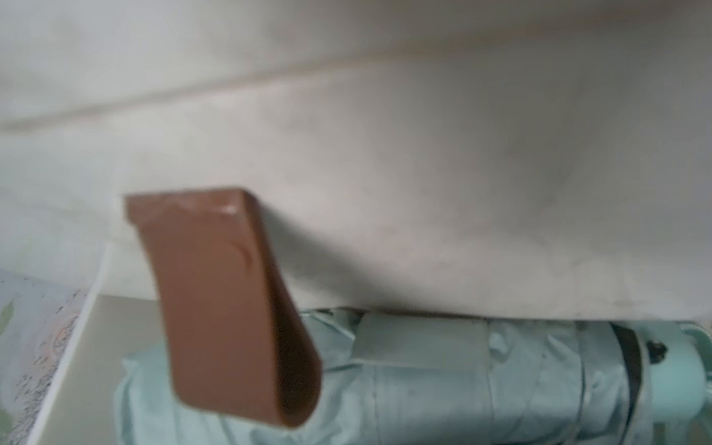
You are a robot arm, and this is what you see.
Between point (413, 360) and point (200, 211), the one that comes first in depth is point (200, 211).
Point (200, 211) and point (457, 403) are 6 centimetres apart.
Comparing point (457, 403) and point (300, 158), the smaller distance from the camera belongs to point (300, 158).
